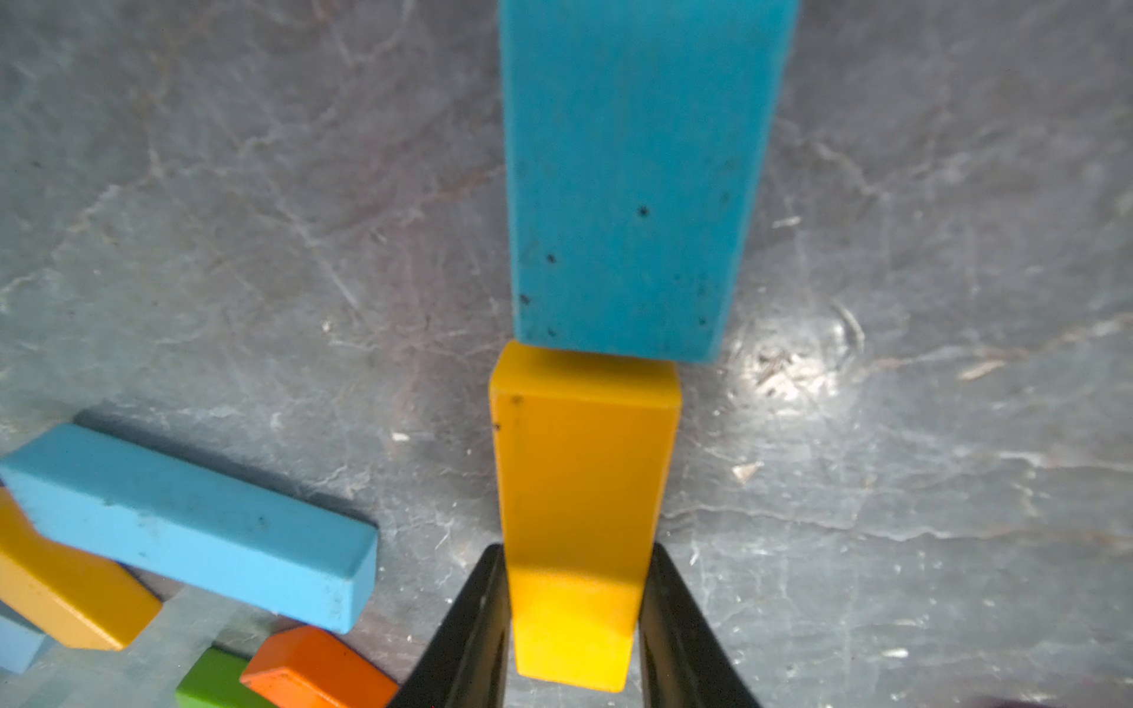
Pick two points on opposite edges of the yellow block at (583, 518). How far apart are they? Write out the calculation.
True span ~ 2.9 cm
Edge pixels: (501, 508), (655, 528)
Span in pixels = sqrt((655 - 501)**2 + (528 - 508)**2) = 155 px
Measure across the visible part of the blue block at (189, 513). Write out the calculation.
True span ~ 2.8 cm
Edge pixels: (169, 576), (204, 469)
Span in pixels = sqrt((204 - 169)**2 + (576 - 469)**2) = 113 px
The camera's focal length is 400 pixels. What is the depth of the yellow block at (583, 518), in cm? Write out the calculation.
Distance from the camera = focal length * true span / span in pixels = 400 * 2.9 / 155 = 7.5 cm
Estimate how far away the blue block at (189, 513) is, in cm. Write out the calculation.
Distance from the camera = focal length * true span / span in pixels = 400 * 2.8 / 113 = 9.9 cm
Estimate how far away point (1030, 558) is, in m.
0.083
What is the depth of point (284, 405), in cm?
8.9
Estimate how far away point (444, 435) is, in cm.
8.7
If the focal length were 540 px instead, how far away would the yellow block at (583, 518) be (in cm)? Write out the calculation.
Distance from the camera = focal length * true span / span in pixels = 540 * 2.9 / 155 = 10.1 cm
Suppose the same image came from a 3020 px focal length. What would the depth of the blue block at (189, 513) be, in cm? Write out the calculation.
Distance from the camera = focal length * true span / span in pixels = 3020 * 2.8 / 113 = 74.8 cm
